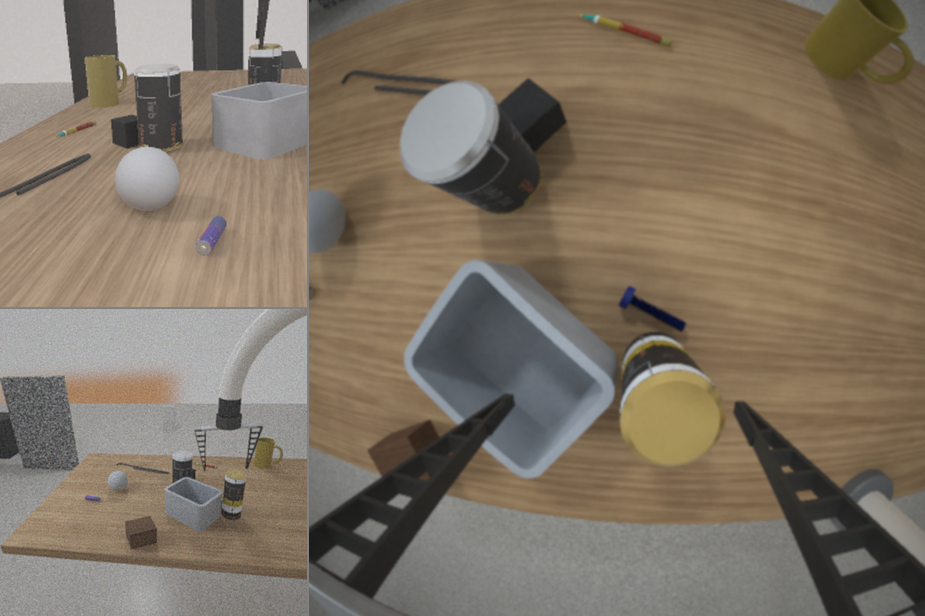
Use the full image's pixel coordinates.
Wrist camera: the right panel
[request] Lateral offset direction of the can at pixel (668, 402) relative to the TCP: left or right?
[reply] Should be right.
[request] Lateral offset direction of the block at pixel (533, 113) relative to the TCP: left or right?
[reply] Should be left.
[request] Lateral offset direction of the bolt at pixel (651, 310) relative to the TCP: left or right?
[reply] Should be right.
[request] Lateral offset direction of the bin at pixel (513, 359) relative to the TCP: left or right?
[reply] Should be left.
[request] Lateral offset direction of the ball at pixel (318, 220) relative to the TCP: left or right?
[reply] Should be left.
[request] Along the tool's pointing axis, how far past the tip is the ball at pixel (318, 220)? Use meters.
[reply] Close to 0.080 meters.
